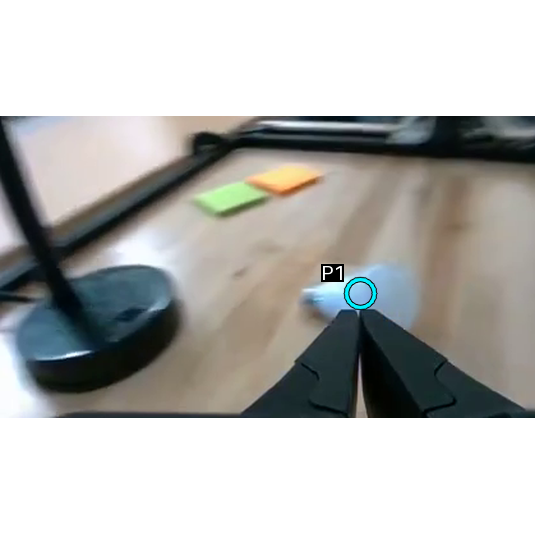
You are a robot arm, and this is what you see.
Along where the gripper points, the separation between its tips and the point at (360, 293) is 22.7 cm.
